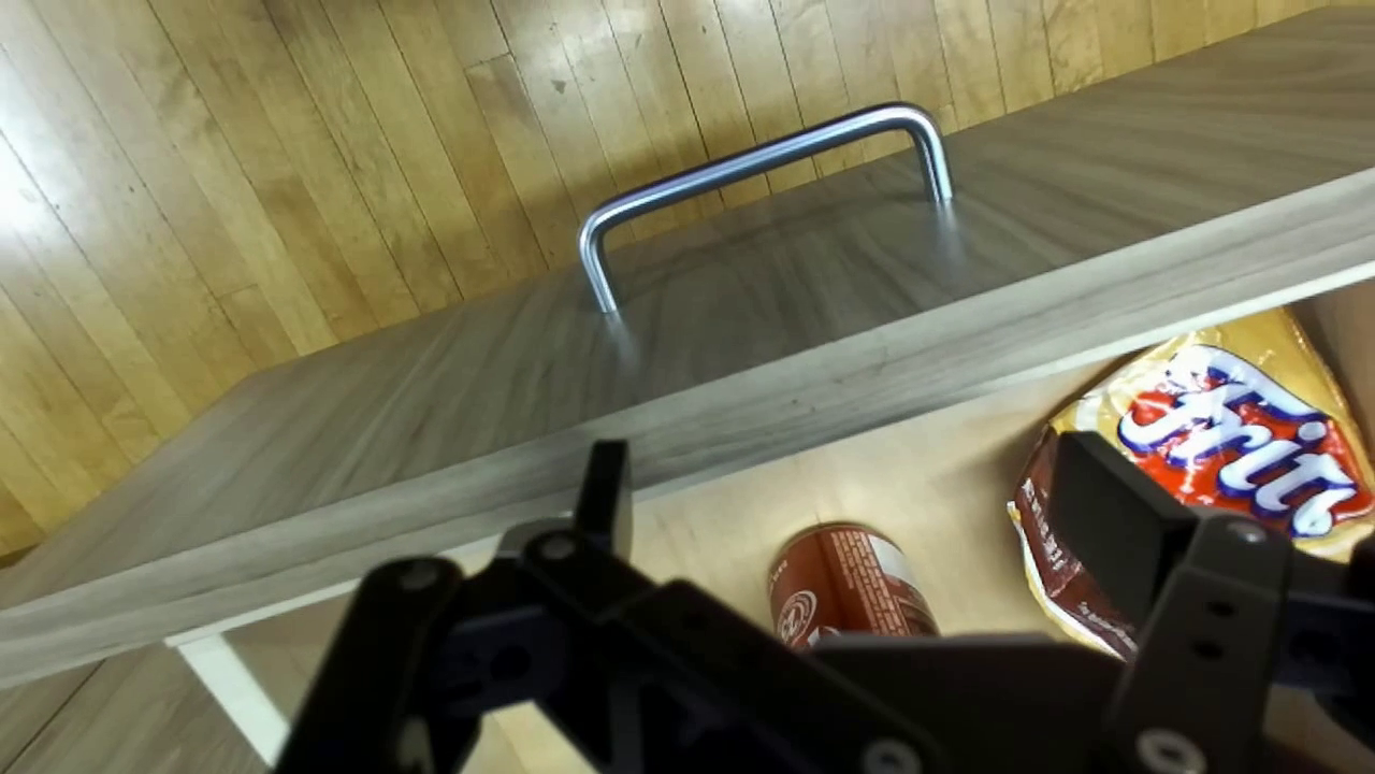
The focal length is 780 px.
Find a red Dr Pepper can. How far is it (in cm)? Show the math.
Pixel: (842, 587)
Edge pixels: (768, 591), (911, 575)
Span in the image = √((911 - 768)² + (591 - 575)²) = 144 px
Actual span ≈ 5.3 cm
Depth = focal length · actual span / span in the image = 780 · 5.3 / 144 = 28.7 cm
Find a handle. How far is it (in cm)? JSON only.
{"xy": [885, 116], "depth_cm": 21.5}
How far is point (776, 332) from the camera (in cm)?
17.8
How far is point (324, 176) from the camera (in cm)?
92.7
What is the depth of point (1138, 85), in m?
0.27
